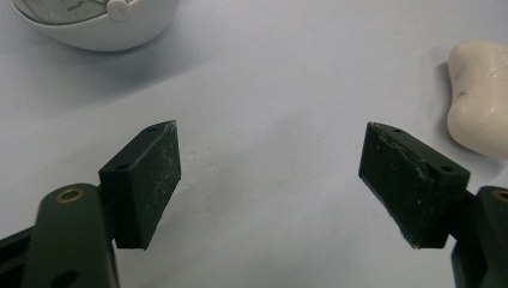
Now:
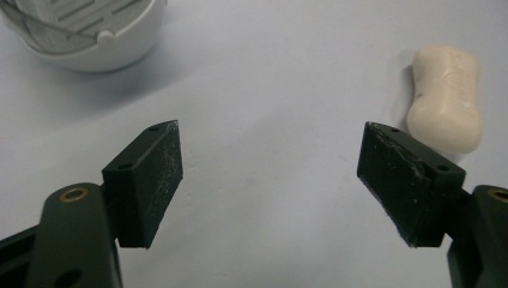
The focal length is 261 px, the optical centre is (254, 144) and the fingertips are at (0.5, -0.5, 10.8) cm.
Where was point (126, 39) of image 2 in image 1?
[140, 10]
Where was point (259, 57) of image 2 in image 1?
[283, 46]
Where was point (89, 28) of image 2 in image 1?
out of view
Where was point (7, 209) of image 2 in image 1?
out of view
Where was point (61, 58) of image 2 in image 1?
[60, 27]
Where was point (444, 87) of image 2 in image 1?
[491, 84]
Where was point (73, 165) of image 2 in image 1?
[72, 160]
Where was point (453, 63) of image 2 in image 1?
[499, 59]
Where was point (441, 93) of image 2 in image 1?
[489, 90]
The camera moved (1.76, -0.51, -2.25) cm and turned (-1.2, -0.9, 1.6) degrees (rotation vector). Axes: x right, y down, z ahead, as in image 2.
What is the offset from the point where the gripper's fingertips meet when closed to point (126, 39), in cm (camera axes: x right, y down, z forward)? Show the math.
Match in image 1: (140, 10)
Lens distortion: small
With the camera's turn undone = (140, 10) rotated by (1.2, 0.9, -1.6) degrees = (140, 7)
Disparity in y = 7 - 39 = -32 px
Pixels from centre = 7 - 144 = -137 px
Depth = (focal length * move down - pixels from centre * move ahead) / disparity = (261 * (-0.51) - (-137) * (-2.25)) / (-32) = (-133.11 - 308.25) / (-32) = -441.36 / (-32) = 13.8 cm
Right of the camera = (x - centre x) * depth / focal length = (126 - 254) * 13.8 / 261 = -6.8 cm
Down from the camera = (y - centre y) * depth / focal length = (39 - 144) * 13.8 / 261 = -5.6 cm
Offset = (right, down, depth) - fingertips = (-6.8, -5.6, 13.8) - (0.5, -0.5, 10.8) = (-7.3, -5.1, 3.0) cm
Between the fingers? no
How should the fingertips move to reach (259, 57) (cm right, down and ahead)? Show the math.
Match in image 1: (283, 46)
Lens distortion: small
With the camera's turn undone = (283, 46) rotated by (1.2, 0.9, -1.6) degrees = (285, 39)
Disparity in x = 285 - 259 = 26 px
Pixels from centre = 285 - 254 = 31 px
Depth = (focal length * move right - pixels from centre * move ahead) / disparity = (261 * 1.76 - 31 * (-2.25)) / 26 = (459.36 - (-69.75)) / 26 = 529.11 / 26 = 20.4 cm
Right of the camera = (x - centre x) * depth / focal length = (259 - 254) * 20.4 / 261 = 0.4 cm
Down from the camera = (y - centre y) * depth / focal length = (57 - 144) * 20.4 / 261 = -6.8 cm
Offset = (right, down, depth) - fingertips = (0.4, -6.8, 20.4) - (0.5, -0.5, 10.8) = (-0.1, -6.3, 9.6) cm
Between the fingers? no
